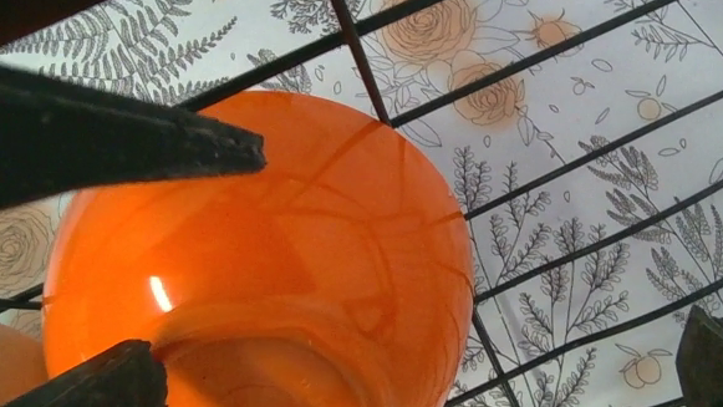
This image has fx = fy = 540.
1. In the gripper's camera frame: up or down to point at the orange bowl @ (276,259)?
up
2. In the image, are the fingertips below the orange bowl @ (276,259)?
yes
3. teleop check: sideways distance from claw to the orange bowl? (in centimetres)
left 2.8
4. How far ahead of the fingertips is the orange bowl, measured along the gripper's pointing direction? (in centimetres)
1.4
